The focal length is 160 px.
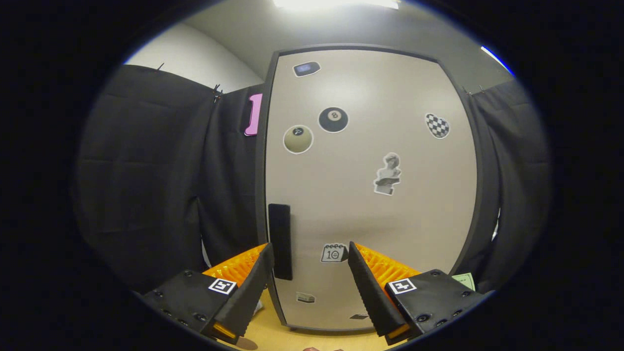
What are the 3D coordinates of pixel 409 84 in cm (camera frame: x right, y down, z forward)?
(16.6, -17.8, 18.7)

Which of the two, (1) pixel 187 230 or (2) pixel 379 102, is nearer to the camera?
(2) pixel 379 102

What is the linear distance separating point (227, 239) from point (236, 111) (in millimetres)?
942

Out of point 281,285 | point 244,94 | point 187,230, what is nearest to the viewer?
point 281,285

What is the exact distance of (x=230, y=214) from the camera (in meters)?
0.82

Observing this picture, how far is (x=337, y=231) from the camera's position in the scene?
0.668ft

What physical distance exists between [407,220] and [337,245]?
0.11 m

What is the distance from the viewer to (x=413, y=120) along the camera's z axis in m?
0.19

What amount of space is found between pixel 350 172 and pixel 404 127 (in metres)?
0.11

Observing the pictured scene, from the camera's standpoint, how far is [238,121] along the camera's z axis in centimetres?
89.3

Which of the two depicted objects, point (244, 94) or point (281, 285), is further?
point (244, 94)

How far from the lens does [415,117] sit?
0.611 feet

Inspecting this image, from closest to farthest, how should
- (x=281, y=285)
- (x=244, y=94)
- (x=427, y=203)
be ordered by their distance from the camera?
1. (x=427, y=203)
2. (x=281, y=285)
3. (x=244, y=94)

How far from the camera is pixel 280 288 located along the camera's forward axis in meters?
0.21

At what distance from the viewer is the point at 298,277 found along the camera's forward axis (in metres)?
0.21

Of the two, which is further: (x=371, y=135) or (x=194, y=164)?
(x=194, y=164)

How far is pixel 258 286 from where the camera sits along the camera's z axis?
0.272ft

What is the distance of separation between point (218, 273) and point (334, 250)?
0.17m

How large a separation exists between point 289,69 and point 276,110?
0.11 metres

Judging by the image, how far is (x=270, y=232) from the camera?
194 millimetres

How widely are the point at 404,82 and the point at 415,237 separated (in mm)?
281

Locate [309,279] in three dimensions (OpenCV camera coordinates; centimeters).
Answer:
(-0.4, 19.3, 20.6)

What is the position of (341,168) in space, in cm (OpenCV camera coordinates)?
(4.0, -1.0, 20.8)
